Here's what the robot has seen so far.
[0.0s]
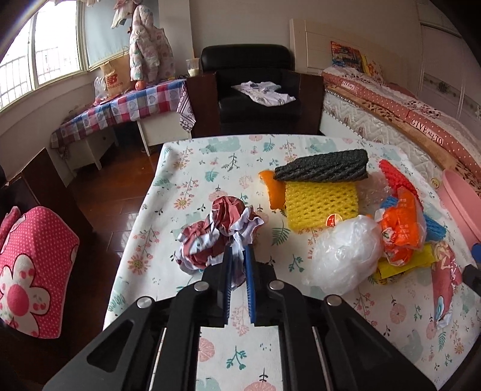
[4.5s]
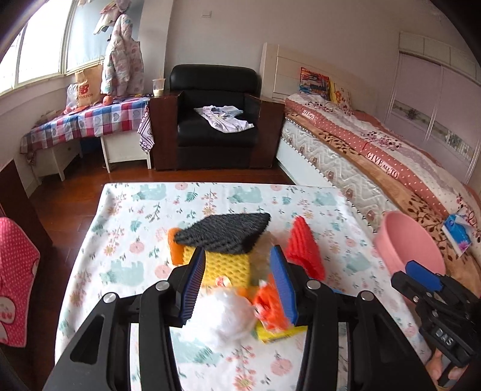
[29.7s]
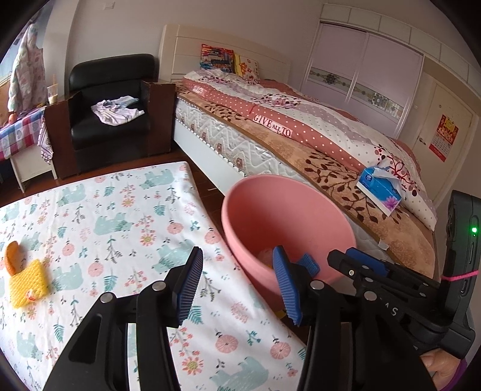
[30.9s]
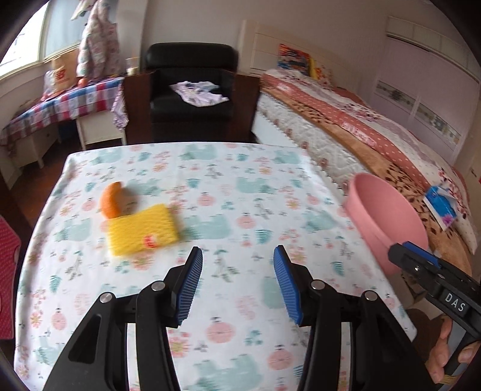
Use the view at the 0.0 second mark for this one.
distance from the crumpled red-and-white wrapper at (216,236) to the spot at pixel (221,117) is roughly 112.5 centimetres
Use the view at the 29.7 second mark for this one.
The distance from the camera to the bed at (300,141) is 58.4 centimetres.
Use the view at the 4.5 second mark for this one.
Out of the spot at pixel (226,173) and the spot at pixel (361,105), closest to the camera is the spot at pixel (226,173).
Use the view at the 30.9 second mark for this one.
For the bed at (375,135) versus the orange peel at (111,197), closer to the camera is the orange peel.
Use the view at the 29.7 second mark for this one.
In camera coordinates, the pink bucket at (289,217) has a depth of 38.9 centimetres.
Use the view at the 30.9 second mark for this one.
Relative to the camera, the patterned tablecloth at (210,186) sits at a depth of 27.3 centimetres.
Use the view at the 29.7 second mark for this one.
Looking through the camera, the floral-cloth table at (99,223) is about 22.1 centimetres away.
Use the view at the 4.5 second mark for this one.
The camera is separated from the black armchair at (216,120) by 113.0 centimetres.
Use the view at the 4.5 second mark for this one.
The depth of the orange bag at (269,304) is 14.4 centimetres.
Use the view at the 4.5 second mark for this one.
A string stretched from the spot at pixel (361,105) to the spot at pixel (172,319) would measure 274.2 centimetres.
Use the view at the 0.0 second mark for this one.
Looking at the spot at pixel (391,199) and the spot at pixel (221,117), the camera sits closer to the spot at pixel (391,199).
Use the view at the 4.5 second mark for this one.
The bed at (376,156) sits 61.9 centimetres from the camera.
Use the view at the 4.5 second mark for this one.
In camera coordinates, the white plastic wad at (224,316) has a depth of 13.5 centimetres.
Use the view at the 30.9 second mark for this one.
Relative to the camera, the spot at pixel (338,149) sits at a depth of 66.8 centimetres.
